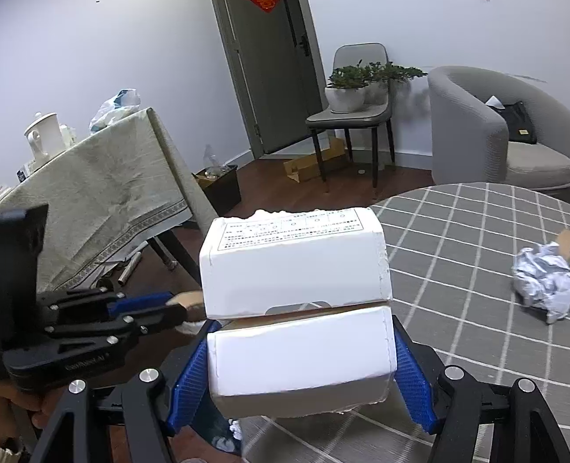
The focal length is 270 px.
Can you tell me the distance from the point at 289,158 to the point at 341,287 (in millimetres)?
2223

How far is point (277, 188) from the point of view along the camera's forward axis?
1.751 metres

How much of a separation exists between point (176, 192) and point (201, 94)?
1.684m

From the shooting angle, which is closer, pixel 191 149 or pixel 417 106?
pixel 417 106

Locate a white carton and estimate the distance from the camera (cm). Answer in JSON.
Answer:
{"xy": [298, 304], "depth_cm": 10.0}

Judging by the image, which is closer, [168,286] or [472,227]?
[472,227]

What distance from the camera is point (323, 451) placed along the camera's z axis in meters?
0.117

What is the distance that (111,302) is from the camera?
0.184 meters

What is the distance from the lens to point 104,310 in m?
0.179

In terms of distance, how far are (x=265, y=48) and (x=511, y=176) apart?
89.33 inches

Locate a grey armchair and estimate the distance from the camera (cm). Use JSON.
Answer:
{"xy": [500, 136], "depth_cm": 57.4}

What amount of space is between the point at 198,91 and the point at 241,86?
17.16 inches

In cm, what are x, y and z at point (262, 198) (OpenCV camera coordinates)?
(-13.9, -20.7, 167.9)

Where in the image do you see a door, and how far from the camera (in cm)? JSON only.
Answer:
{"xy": [267, 52], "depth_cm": 210.4}

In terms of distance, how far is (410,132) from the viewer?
147.8cm

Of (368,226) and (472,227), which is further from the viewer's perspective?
(472,227)

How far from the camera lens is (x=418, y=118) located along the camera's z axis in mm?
1387

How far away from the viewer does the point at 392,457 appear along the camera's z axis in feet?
0.335

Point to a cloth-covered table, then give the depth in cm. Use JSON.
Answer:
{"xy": [81, 202], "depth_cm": 44.6}

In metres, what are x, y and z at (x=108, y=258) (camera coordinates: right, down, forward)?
(-0.395, 0.054, 0.511)

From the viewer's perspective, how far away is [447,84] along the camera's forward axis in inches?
30.62
